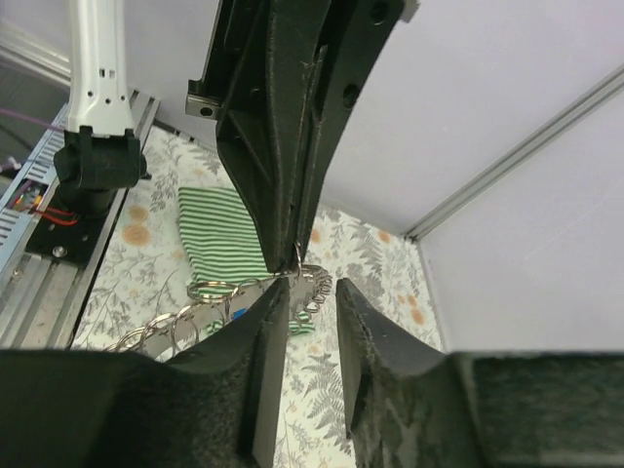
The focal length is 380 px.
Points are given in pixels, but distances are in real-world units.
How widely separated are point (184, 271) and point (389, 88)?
518mm

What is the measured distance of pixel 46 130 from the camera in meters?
0.573

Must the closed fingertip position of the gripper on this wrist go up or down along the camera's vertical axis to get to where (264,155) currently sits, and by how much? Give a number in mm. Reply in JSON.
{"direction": "up", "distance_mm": 57}

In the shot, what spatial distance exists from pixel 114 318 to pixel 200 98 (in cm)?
39.0

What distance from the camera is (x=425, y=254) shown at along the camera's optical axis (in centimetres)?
104.3

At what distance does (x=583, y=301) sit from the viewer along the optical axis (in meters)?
0.676

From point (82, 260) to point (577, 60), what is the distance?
0.912m

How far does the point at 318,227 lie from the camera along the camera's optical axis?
0.827 metres

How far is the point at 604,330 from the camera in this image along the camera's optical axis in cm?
63.7

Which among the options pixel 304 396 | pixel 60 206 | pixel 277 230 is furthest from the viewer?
pixel 304 396

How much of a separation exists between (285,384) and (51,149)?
19.27 inches

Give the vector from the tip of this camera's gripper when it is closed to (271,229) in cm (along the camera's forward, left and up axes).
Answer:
(2.0, 1.9, 2.2)

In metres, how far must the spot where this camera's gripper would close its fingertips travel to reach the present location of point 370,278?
0.701

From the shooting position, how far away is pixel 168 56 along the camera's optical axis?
26.91 inches

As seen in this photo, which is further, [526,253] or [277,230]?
[526,253]

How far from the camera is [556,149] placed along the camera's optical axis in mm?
814

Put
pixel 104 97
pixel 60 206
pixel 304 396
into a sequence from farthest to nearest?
1. pixel 304 396
2. pixel 60 206
3. pixel 104 97

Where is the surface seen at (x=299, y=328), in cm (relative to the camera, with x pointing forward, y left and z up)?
(63.4, 2.6, -14.9)

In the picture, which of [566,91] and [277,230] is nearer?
[277,230]

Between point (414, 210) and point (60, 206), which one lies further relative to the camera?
point (414, 210)

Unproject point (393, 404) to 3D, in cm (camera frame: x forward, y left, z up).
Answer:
(5.0, -1.0, -2.2)

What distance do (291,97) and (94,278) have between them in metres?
0.462

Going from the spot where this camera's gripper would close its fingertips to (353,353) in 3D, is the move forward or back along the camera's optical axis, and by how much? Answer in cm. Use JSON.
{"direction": "back", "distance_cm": 6.1}

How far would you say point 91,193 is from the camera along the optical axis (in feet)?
1.586

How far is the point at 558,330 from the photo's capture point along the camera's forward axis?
27.42 inches

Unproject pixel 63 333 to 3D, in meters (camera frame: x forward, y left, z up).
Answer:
(0.437, 0.291, -0.111)

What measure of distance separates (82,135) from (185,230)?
21.7cm
